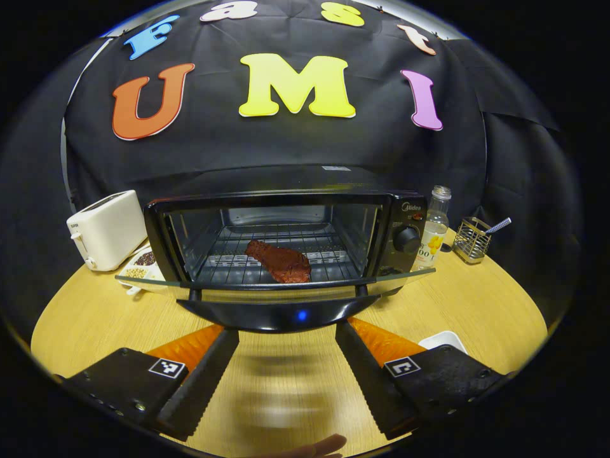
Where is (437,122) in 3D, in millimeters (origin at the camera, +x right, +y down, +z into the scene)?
(476, -424, 506)

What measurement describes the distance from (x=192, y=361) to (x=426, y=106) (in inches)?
33.14

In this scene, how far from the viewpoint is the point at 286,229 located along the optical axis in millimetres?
408

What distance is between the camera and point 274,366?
183 mm

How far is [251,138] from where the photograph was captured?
18.62 inches

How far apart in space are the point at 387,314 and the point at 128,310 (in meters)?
0.416

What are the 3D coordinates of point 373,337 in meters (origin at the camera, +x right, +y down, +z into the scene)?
(0.044, 0.074, 0.103)

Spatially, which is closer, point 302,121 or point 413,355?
point 413,355

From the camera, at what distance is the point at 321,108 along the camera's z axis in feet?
1.553

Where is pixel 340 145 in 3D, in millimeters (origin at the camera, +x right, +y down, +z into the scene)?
(104, -263, 521)

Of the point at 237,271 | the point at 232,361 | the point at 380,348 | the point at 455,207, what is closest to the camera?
the point at 380,348

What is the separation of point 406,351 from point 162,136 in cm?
66.7

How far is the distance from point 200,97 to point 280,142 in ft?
0.940

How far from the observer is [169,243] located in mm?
200

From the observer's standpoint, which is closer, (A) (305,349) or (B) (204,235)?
(A) (305,349)

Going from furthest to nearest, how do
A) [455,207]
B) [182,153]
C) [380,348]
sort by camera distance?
[455,207], [182,153], [380,348]

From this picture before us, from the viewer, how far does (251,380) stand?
0.159 m

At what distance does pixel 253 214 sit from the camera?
42.7 centimetres

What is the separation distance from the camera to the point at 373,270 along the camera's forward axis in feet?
0.774

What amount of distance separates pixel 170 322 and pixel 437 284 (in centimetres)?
45.1

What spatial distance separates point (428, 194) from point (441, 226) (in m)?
0.416

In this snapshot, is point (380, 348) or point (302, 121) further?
point (302, 121)

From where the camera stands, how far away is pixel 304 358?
196 millimetres
